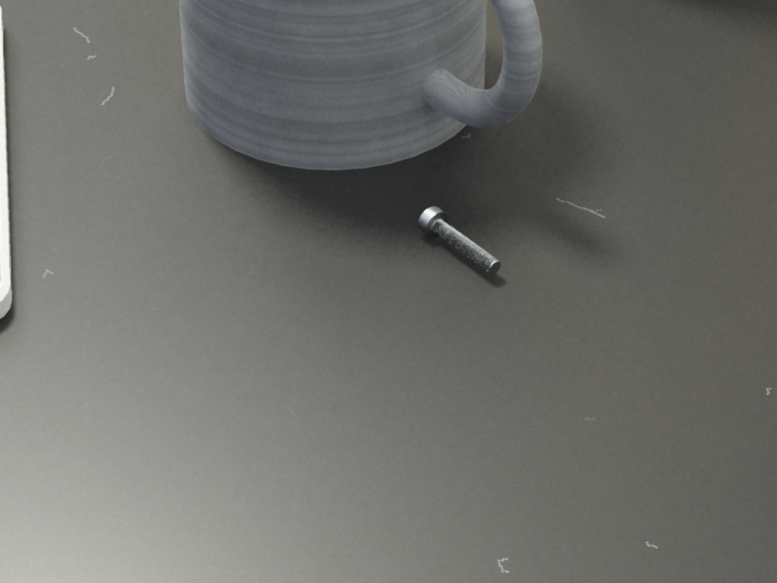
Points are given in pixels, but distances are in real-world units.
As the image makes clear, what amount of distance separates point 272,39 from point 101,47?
0.088 meters

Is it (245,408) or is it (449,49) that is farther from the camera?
(449,49)

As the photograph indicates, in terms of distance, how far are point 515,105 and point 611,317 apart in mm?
61

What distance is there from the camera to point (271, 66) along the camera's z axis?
2.006 ft

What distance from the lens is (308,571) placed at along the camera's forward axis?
51.1 centimetres

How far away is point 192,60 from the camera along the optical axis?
2.084 ft

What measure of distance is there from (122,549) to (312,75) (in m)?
0.152

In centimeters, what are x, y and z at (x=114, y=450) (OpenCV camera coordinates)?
(-6.4, 3.7, 54.2)

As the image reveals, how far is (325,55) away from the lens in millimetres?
606

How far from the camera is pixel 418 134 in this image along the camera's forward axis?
630 millimetres

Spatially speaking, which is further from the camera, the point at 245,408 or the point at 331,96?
the point at 331,96

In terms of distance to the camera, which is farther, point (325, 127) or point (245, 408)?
point (325, 127)

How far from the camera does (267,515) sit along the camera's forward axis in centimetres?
52.5

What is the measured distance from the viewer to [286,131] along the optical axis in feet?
2.044

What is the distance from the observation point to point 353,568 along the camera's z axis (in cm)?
51.2

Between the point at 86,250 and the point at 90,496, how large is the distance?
92 mm

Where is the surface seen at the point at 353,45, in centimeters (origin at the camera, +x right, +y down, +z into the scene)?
(-0.9, -6.4, 60.4)

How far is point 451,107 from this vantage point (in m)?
0.615

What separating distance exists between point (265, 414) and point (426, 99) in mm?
114

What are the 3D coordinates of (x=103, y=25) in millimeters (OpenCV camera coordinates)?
(-84, -78, 686)

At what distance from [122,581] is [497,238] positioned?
0.150 meters
